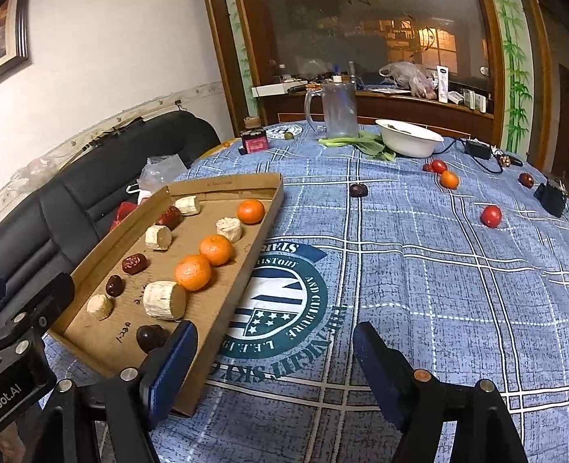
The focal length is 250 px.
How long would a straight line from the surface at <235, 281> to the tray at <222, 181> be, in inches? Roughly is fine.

About 9 inches apart.

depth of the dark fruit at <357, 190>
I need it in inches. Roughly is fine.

Around 13 inches.

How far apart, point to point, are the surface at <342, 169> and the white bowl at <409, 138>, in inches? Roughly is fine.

6 inches or so.

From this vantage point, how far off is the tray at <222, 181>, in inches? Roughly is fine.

14 inches or so.

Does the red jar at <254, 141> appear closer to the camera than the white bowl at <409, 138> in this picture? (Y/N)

N

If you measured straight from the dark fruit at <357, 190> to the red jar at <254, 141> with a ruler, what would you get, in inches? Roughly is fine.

Around 11 inches.

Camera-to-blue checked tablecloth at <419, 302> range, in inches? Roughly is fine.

About 7 inches from the camera.

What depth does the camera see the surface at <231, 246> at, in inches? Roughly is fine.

Somewhere near 10 inches.

